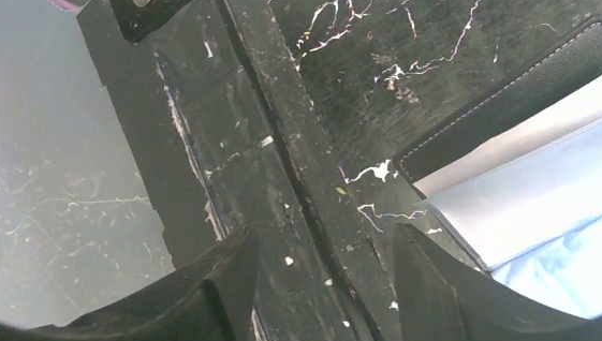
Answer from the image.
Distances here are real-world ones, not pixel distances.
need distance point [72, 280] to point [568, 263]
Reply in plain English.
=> Taking depth into account, point [72, 280] and point [568, 263] are 388 mm apart.
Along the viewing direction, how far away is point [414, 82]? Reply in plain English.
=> By my estimate, point [414, 82] is 243 mm from the camera.
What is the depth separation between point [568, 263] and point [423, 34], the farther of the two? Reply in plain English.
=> Relative to the camera, point [423, 34] is deeper than point [568, 263] by 38 mm.
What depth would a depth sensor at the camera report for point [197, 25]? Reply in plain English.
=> Point [197, 25] is at a depth of 321 mm.
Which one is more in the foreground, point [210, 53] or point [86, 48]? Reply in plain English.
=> Comparing point [210, 53] and point [86, 48], the smaller distance from the camera belongs to point [210, 53].
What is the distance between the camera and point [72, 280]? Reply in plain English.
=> Point [72, 280] has a depth from the camera of 416 mm.
